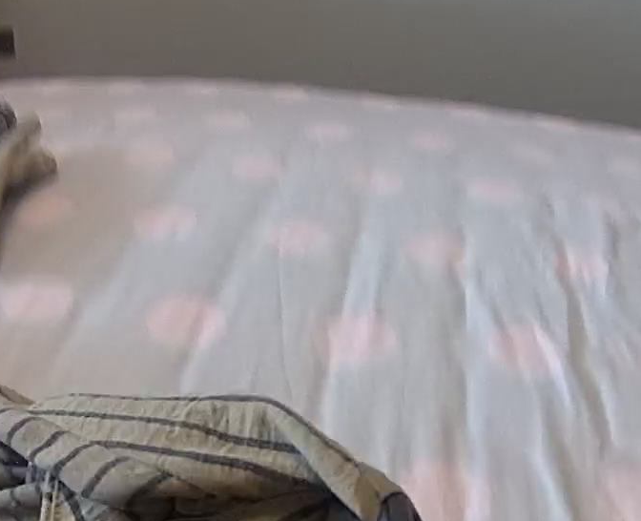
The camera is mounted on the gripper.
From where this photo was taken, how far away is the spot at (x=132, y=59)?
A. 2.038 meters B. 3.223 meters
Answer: A.
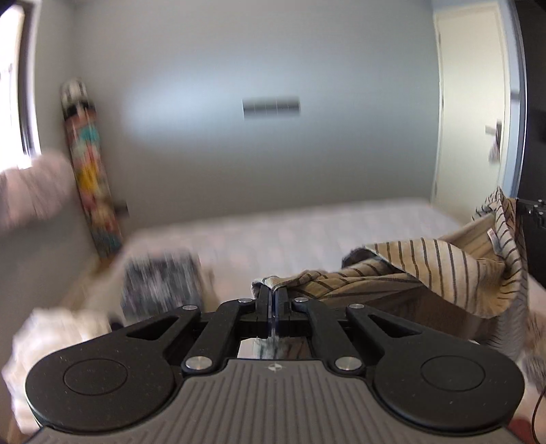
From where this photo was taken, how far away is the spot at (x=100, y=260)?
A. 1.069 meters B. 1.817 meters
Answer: B.
